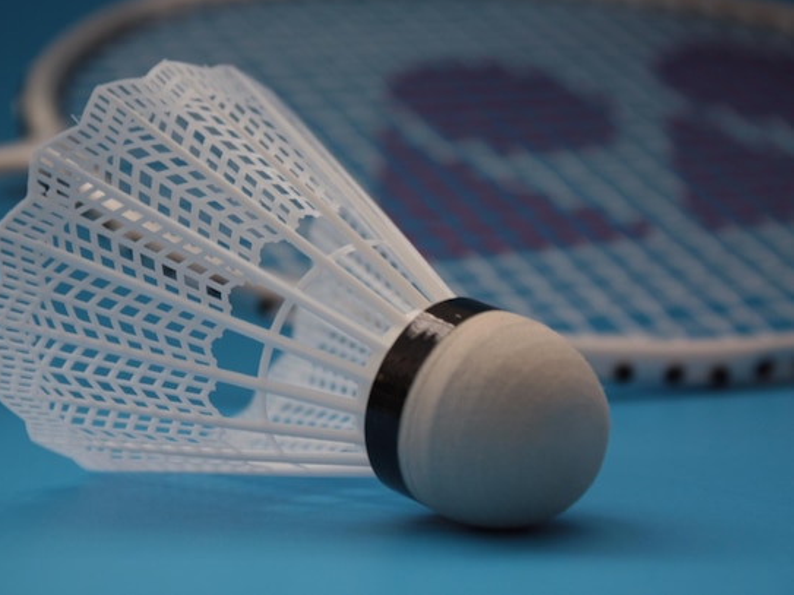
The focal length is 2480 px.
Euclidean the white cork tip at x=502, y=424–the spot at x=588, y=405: 1 cm
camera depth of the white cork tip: 29 cm
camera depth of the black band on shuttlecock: 29 cm
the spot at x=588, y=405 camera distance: 29 cm
